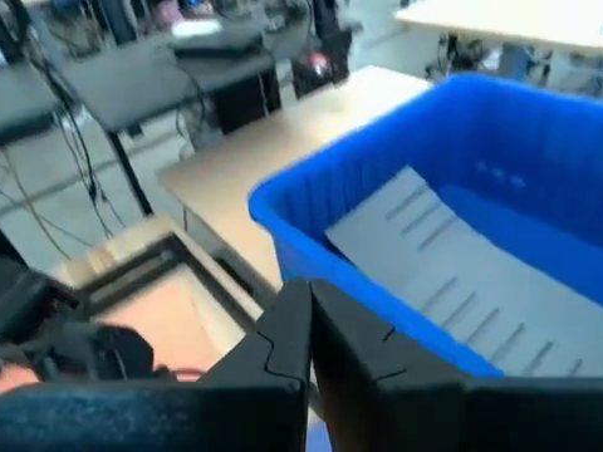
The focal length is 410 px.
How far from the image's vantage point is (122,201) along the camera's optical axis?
6.793ft

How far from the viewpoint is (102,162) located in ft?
7.741

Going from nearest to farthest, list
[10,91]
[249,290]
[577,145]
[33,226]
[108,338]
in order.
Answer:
[108,338] < [577,145] < [249,290] < [10,91] < [33,226]

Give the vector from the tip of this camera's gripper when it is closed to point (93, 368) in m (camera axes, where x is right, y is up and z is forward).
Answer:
(-0.182, -0.103, 0.229)

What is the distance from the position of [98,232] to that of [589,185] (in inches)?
80.47

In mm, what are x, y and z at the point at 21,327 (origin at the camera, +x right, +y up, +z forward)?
(-255, -92, 356)

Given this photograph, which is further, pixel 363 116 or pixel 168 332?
pixel 363 116

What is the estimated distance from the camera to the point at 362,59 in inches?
123.19

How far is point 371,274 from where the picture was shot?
55.7 cm

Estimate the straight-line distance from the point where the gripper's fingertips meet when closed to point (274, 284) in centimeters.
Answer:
56.4

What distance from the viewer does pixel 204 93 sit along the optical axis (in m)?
0.793

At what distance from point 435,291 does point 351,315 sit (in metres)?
0.494

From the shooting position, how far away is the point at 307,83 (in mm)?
1229

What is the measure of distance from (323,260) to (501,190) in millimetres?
413

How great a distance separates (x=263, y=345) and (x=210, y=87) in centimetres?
80.8

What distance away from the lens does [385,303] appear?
344 mm

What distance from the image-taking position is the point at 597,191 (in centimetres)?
54.5

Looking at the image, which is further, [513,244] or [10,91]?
[10,91]

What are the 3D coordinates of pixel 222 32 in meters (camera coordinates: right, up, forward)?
(-0.177, 0.437, 0.911)

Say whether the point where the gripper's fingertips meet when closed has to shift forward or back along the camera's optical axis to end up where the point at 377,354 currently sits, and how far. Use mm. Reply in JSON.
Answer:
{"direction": "back", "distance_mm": 43}

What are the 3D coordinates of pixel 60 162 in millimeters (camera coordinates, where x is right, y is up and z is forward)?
(-1634, 431, 2678)

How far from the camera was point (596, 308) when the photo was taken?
0.502 meters

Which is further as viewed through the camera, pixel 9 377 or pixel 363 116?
pixel 363 116

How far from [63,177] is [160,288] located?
7.389ft

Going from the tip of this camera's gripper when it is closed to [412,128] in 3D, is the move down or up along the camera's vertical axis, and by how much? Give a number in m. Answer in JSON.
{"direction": "up", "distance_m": 0.160}

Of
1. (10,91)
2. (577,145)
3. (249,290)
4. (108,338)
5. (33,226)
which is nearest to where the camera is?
(108,338)

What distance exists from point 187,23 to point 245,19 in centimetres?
14.3
